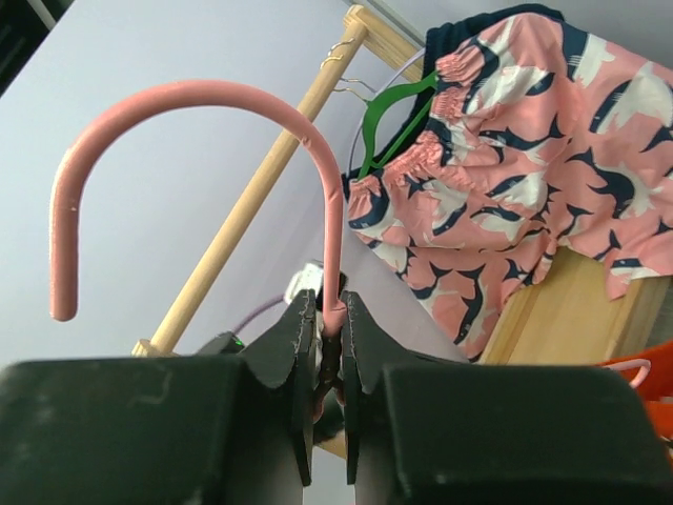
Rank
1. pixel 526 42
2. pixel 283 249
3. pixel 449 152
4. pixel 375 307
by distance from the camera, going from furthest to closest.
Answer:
1. pixel 375 307
2. pixel 283 249
3. pixel 449 152
4. pixel 526 42

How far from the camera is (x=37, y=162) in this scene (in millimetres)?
592

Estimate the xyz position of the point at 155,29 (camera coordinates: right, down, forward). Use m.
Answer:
(-0.285, -0.345, 0.634)

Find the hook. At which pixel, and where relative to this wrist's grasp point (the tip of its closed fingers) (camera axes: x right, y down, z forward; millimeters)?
[190,100], offset (-28, -50, -63)

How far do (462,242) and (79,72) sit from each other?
64.1 centimetres

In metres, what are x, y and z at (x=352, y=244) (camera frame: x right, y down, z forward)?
(0.026, -0.013, 0.737)

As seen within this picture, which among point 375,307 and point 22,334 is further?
point 375,307

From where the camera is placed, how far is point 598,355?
24.36 inches

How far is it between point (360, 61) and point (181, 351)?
0.588 m

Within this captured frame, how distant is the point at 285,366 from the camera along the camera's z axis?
8.0cm

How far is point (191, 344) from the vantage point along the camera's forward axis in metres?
0.669

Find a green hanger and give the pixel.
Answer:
[394, 110]

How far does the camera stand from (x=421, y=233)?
2.185ft

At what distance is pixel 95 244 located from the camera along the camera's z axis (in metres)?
0.620

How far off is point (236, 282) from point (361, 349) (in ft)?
2.031

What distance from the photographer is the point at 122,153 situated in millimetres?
627

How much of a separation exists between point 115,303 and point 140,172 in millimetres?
207

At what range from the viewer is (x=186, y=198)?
657 millimetres

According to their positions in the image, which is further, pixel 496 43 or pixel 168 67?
pixel 168 67
